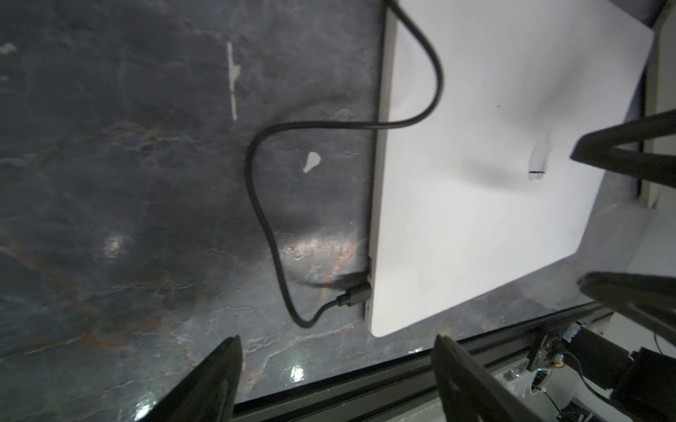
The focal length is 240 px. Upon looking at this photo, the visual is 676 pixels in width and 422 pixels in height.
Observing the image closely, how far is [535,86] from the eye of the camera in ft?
0.520

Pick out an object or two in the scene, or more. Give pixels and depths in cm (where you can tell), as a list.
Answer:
- black charger cable (251, 183)
- charger plug (357, 294): 14.7 cm
- plain white laptop (475, 201): 16.8 cm

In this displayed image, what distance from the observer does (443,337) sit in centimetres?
8.9

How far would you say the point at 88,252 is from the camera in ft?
0.294

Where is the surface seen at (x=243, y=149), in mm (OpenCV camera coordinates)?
(-40, -26, 103)

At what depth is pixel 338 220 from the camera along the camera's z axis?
0.135 meters

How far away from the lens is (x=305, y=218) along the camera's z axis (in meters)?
0.126

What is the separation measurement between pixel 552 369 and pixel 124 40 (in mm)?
628

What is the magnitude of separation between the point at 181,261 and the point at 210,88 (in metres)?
0.070

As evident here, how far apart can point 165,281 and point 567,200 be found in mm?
335

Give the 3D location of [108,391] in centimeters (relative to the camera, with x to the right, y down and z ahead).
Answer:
(-10.4, 7.7, 10.8)

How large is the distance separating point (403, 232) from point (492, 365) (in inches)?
11.32

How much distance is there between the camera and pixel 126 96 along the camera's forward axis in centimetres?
8.1

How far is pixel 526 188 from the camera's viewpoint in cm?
19.2

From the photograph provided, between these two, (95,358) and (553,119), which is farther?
(553,119)

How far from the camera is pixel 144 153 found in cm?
8.8

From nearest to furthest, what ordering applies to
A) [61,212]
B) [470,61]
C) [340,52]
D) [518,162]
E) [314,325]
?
[61,212]
[340,52]
[470,61]
[314,325]
[518,162]

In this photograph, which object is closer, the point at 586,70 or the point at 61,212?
the point at 61,212
